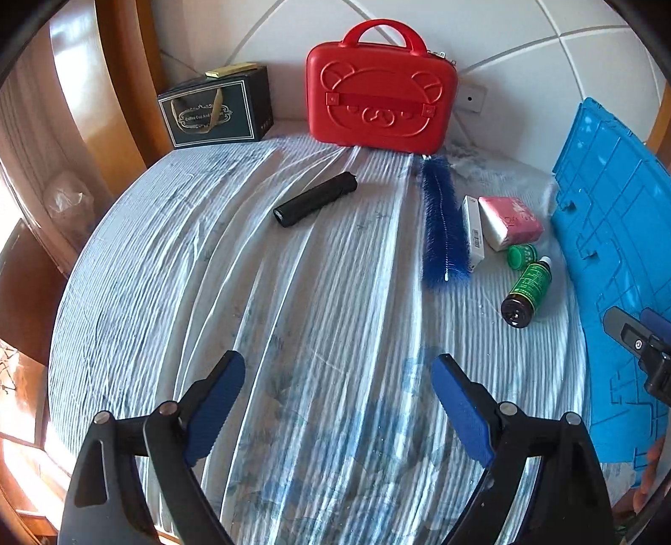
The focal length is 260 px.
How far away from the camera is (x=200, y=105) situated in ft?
1.48

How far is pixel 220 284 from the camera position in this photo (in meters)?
0.32

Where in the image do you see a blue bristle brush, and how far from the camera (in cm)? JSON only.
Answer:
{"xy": [444, 222], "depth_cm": 36.8}

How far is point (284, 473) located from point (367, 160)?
0.53 m

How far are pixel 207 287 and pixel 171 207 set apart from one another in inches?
9.16

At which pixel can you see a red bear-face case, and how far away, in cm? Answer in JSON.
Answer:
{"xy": [380, 99], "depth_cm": 39.7}

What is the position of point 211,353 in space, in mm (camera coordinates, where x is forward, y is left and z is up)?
(271, 145, -93)

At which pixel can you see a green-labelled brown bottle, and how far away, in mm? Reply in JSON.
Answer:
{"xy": [526, 292], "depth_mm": 272}

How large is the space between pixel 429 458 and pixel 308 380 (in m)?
0.16

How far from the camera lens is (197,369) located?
258mm

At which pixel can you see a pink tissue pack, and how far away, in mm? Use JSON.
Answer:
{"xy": [510, 222], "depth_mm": 336}

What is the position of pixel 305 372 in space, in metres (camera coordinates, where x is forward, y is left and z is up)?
(0.267, 0.032, -0.108)

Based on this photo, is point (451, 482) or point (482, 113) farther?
point (482, 113)

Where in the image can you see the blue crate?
(620, 251)

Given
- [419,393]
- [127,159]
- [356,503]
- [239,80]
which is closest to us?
[356,503]

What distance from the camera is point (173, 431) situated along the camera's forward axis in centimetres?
5.7

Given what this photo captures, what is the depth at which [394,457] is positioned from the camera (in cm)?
21.4

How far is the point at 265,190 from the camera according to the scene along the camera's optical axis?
0.43 m

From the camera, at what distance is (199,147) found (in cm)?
55.1

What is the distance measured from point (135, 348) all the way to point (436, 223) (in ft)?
1.55

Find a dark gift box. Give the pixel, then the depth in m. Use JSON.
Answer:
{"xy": [215, 112], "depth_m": 0.461}

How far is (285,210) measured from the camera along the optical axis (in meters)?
0.37

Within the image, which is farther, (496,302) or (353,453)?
(496,302)
